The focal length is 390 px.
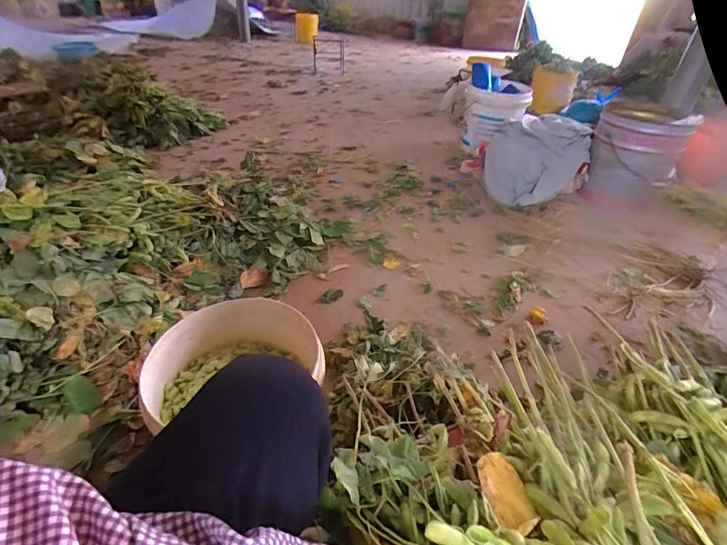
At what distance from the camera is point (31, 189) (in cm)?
79.0

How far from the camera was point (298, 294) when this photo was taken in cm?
97.7

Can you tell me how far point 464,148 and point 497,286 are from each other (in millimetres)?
951

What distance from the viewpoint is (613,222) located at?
134.2cm

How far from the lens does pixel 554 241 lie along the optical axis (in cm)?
123.7

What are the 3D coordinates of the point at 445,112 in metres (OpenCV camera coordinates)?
(0.471, -0.917, 2.240)

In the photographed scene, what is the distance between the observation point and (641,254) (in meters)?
1.16

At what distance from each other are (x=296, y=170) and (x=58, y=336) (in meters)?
0.99

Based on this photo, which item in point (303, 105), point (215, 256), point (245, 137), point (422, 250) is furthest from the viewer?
point (303, 105)

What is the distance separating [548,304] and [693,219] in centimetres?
78.9

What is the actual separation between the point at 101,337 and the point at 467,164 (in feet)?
4.29

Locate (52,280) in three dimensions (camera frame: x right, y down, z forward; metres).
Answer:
(-0.570, 0.015, 0.714)

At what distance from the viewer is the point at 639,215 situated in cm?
139.2

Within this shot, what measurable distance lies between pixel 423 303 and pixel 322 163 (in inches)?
33.44

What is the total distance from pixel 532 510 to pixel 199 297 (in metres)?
0.80

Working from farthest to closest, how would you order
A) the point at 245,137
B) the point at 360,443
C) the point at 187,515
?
the point at 245,137 → the point at 360,443 → the point at 187,515

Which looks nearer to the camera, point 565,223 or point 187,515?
point 187,515

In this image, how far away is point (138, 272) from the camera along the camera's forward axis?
0.83m

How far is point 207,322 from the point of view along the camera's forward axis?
0.62 m

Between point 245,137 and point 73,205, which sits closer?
point 73,205

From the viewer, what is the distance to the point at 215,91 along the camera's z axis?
2.04 m

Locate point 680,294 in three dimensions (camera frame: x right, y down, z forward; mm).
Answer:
(837, 58, 1029)
